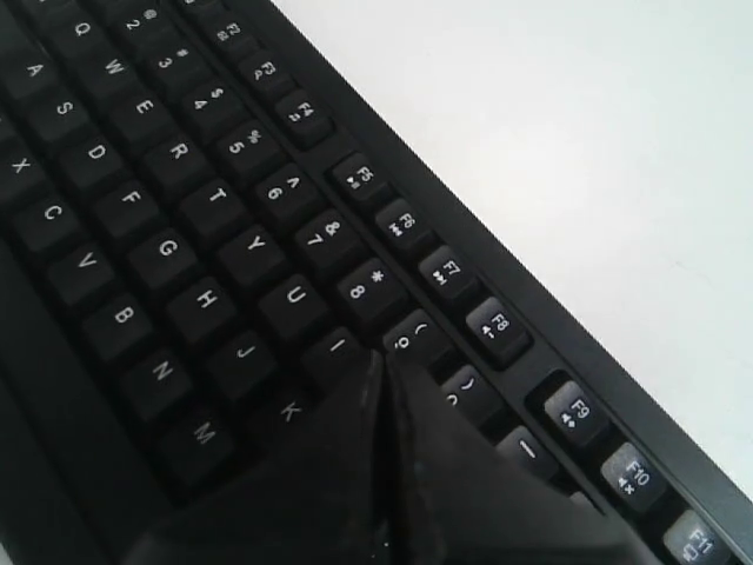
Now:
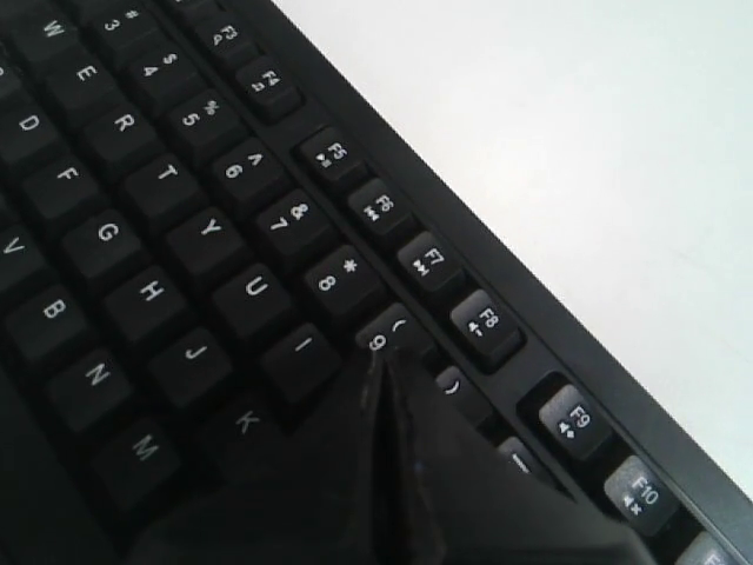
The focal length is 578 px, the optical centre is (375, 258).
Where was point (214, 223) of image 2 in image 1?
[259, 239]
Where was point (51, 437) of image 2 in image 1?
[125, 424]
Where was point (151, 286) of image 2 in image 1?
[206, 295]
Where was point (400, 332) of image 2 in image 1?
[422, 334]
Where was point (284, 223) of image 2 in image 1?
[319, 238]
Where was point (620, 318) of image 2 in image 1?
[620, 321]
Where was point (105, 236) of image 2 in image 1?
[165, 251]
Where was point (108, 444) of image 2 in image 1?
[174, 430]
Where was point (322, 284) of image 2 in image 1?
[353, 292]
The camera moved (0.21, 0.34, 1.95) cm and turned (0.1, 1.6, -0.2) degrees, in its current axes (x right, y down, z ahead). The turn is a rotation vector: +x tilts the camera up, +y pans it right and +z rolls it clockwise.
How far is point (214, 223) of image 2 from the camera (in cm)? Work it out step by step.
Match in image 1: (259, 239)
Lens distortion: small
With the camera's turn undone = (259, 239) rotated by (-0.1, -1.6, 0.2) degrees = (242, 239)
Disparity in x = 242 - 214 = 28 px
Pixels from centre = 242 - 375 = -133 px
Depth = (focal length * move right - pixels from centre * move ahead) / disparity = (578 * 0.21 - (-133) * 1.95) / 28 = (121.38 - (-259.35)) / 28 = 380.73 / 28 = 13.6 cm
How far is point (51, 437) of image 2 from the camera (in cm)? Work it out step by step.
Match in image 1: (125, 424)
Lens distortion: small
With the camera's turn undone = (125, 424) rotated by (-0.1, -1.6, 0.2) degrees = (105, 426)
Disparity in x = 105 - 51 = 54 px
Pixels from centre = 105 - 375 = -270 px
Depth = (focal length * move right - pixels from centre * move ahead) / disparity = (578 * 0.21 - (-270) * 1.95) / 54 = (121.38 - (-526.5)) / 54 = 647.88 / 54 = 12.0 cm
